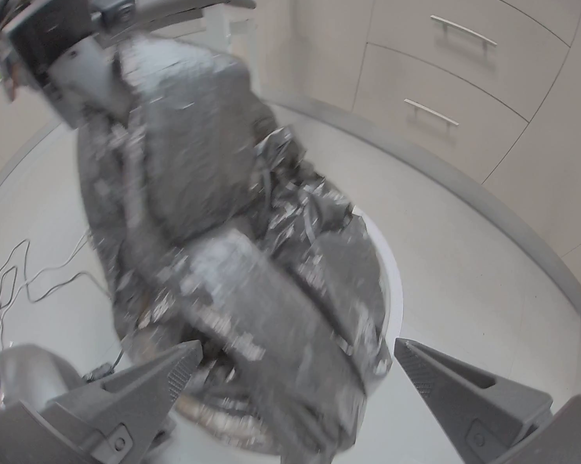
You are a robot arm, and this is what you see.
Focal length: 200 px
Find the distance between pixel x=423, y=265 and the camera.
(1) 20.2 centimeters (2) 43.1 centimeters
(2)
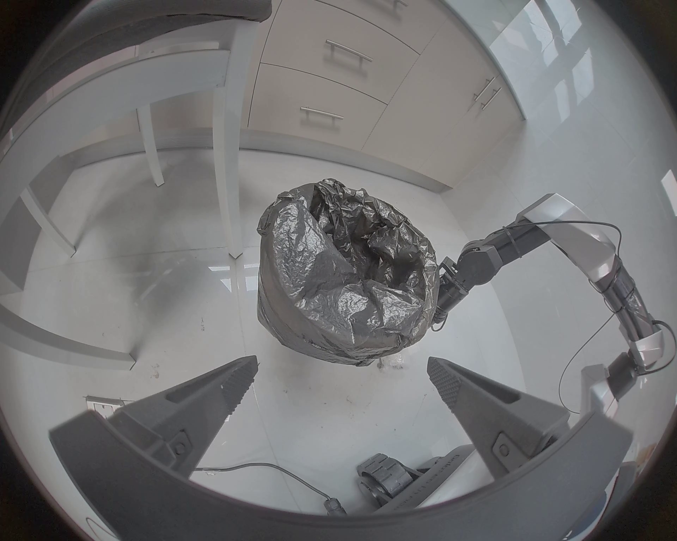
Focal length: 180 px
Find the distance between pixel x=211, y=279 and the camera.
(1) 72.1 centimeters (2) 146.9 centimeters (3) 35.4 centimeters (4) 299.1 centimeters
(3)
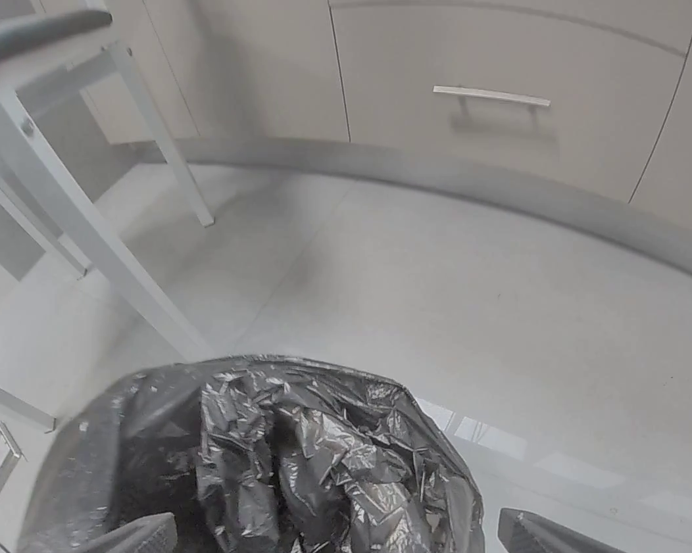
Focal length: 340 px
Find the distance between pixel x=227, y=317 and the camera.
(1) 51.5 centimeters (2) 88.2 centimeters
(1)
